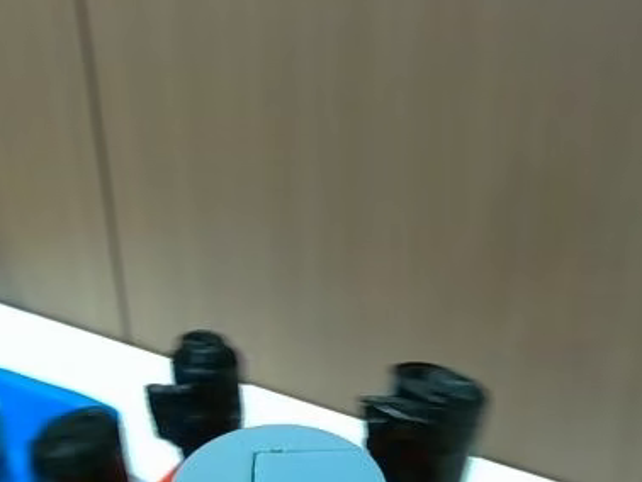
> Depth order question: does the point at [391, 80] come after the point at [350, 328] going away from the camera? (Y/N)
N
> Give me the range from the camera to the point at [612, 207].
roughly 42.4 centimeters
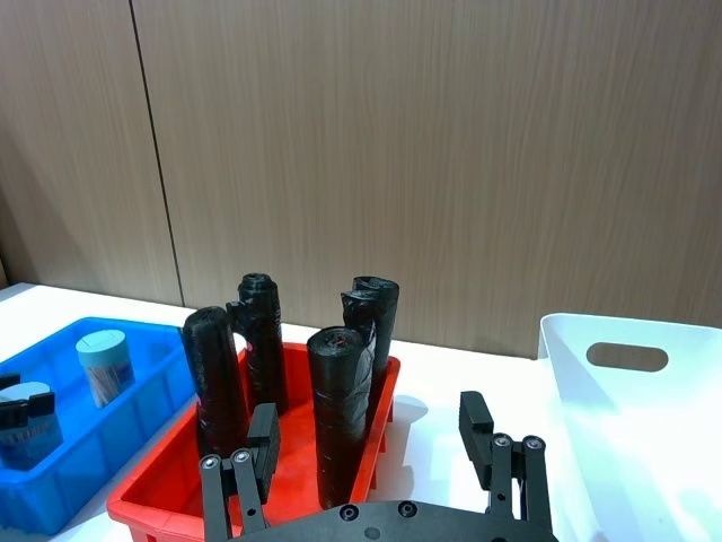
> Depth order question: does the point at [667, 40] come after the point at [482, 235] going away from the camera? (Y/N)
N
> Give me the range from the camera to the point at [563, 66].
roughly 47.6 centimeters
